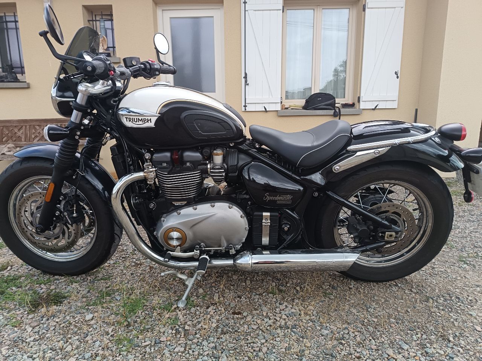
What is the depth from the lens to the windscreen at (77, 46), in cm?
133.7
